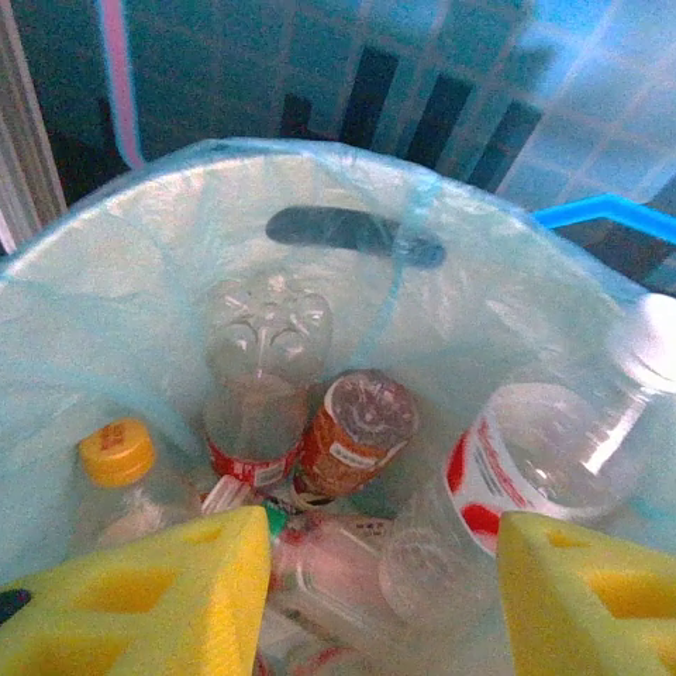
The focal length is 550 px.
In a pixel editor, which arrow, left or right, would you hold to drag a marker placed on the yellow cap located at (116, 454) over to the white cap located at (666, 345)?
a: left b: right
b
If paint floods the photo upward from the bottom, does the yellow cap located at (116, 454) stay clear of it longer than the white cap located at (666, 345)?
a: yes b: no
b
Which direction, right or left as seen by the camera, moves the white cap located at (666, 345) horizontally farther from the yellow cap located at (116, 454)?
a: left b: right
b
